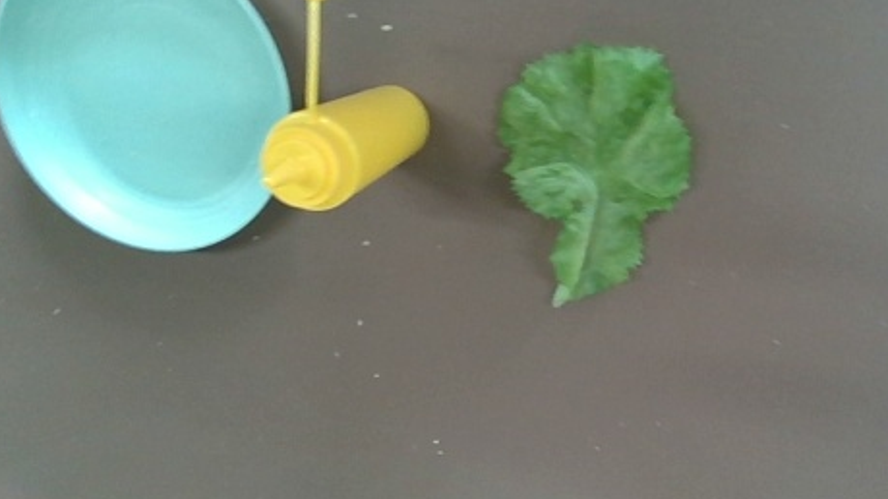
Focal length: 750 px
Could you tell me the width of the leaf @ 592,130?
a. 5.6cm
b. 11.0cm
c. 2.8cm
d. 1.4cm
b

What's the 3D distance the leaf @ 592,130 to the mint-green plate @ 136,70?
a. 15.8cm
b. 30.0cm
b

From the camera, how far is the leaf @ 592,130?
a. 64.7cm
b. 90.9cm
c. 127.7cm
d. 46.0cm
d

